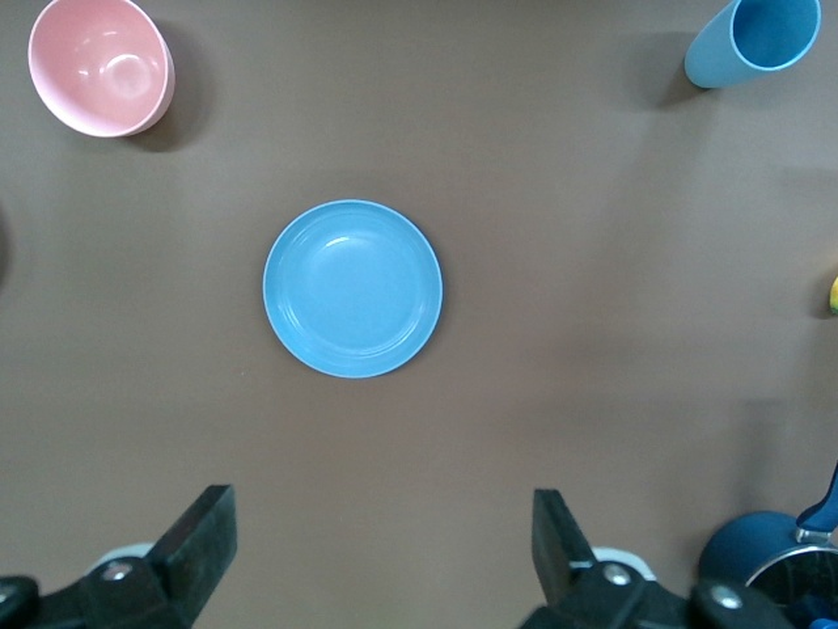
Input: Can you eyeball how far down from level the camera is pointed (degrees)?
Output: 81
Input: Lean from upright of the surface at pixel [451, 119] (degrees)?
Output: 90
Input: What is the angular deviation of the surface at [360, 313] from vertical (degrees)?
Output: 88
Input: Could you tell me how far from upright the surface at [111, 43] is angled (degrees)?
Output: 67
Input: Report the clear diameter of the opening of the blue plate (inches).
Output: 7
